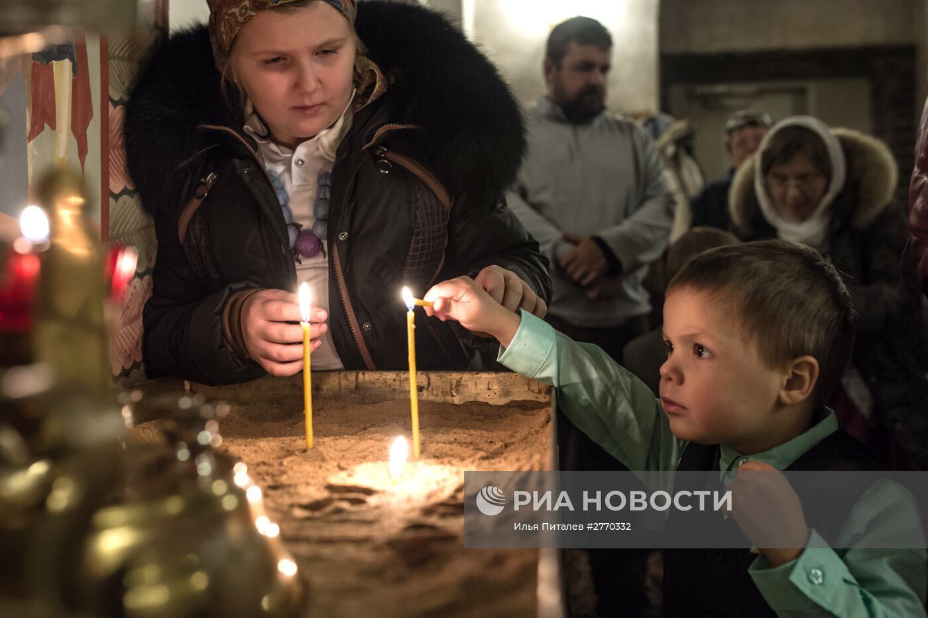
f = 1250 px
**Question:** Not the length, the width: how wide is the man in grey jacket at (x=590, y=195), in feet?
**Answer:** The man in grey jacket at (x=590, y=195) measures 1.4 ft across.

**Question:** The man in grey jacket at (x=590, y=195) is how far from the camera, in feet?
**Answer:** The depth at the man in grey jacket at (x=590, y=195) is 11.2 ft.

